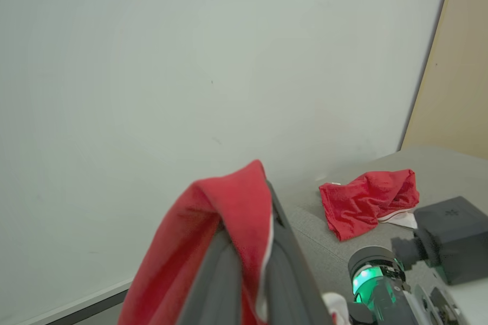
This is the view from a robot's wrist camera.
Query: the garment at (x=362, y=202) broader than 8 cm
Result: Yes
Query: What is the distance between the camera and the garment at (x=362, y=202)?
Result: In this image, the depth of the garment at (x=362, y=202) is roughly 55.0 cm.
